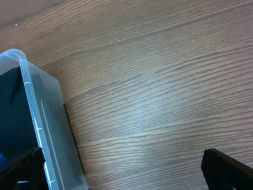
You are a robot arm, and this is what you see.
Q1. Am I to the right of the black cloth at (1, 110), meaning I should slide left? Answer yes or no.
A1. Yes

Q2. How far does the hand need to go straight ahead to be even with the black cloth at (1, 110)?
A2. Roughly 0.215 metres ahead of the tips.

